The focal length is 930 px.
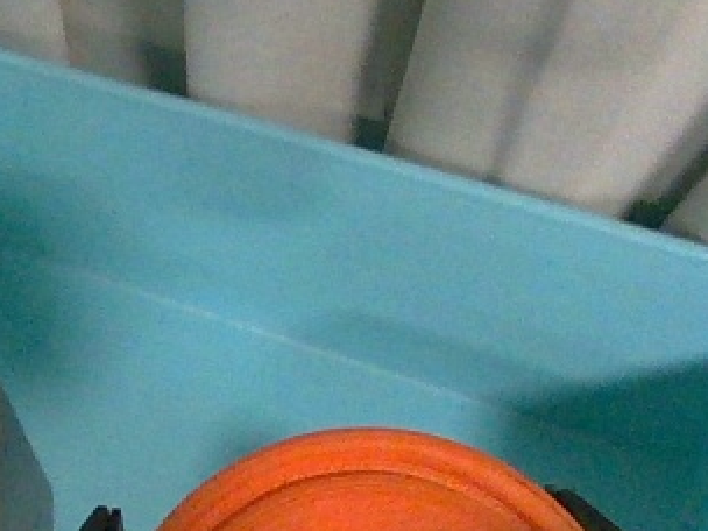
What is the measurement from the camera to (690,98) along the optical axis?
0.806 feet

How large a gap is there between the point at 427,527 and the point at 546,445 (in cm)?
27.3

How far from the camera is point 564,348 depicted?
0.313 metres

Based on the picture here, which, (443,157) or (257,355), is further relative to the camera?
(257,355)

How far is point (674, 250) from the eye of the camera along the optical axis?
271 millimetres

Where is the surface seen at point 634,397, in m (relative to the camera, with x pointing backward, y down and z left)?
(-0.322, 0.044, -0.092)

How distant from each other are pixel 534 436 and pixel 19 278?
0.209 meters

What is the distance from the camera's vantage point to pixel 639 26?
225 millimetres

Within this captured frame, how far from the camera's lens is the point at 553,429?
0.346 meters

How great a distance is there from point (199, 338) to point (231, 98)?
107 millimetres

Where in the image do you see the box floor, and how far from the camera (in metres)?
[243,350], 0.356 metres

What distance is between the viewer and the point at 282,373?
0.351 m

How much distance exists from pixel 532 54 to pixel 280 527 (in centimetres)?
18.7

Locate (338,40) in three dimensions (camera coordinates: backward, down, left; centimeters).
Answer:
(-27.1, -6.4, 0.5)

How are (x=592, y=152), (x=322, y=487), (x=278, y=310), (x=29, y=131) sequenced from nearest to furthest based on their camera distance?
(x=322, y=487)
(x=592, y=152)
(x=29, y=131)
(x=278, y=310)

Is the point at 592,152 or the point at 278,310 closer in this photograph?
the point at 592,152

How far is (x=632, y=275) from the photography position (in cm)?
28.1

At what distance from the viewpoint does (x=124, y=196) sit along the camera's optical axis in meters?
0.324
